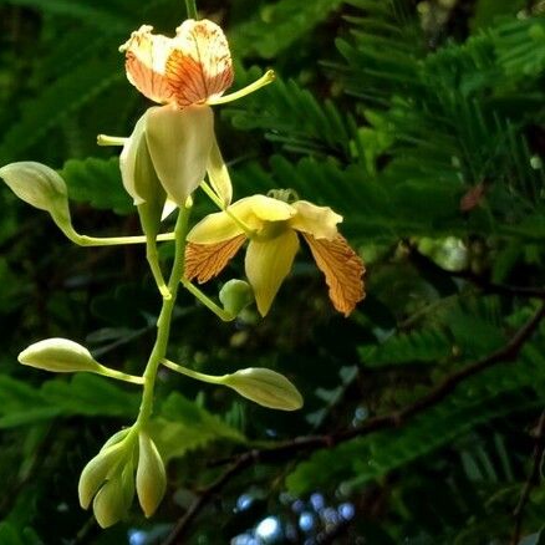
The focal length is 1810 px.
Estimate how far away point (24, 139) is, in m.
0.50
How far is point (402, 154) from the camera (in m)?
0.38
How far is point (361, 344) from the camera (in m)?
0.39
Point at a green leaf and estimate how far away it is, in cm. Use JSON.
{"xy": [45, 400], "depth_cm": 37.1}
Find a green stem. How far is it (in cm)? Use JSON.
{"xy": [163, 315], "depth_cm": 24.4}
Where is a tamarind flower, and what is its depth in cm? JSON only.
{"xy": [179, 106], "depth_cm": 24.6}
